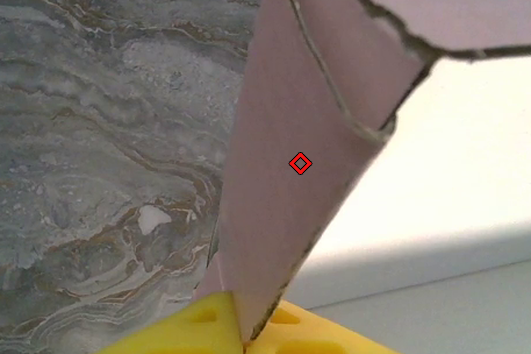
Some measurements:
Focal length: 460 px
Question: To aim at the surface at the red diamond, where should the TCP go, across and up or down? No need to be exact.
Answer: Right 7 mm and up 46 mm.

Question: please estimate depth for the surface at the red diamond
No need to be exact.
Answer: Roughly 57 mm.

